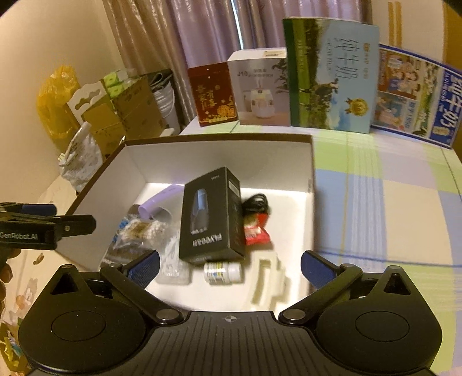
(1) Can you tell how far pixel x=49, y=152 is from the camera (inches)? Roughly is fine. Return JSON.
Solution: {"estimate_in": 44}
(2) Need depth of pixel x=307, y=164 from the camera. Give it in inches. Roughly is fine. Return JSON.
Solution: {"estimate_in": 12}
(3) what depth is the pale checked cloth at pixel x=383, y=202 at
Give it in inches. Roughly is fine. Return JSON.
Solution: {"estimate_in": 12}
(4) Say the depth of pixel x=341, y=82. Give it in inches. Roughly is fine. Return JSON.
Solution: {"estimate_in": 14}
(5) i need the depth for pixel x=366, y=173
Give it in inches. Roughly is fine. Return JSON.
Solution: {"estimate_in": 14}
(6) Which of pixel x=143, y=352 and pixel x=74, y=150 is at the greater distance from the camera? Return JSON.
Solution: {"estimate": "pixel x=74, y=150"}
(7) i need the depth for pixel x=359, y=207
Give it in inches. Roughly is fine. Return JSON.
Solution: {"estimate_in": 12}
